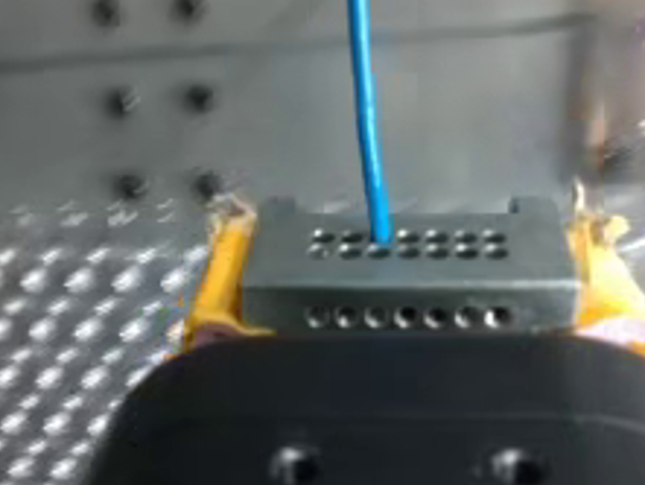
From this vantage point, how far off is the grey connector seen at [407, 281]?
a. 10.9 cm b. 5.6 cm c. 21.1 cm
a.
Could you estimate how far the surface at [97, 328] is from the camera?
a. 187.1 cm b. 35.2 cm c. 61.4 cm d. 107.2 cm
b.
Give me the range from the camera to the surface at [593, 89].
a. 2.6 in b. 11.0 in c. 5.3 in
b.
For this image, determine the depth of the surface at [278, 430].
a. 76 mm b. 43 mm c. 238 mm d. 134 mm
a.
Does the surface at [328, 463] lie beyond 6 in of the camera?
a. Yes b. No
b.
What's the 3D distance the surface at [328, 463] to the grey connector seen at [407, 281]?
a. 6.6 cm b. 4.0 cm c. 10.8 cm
b.
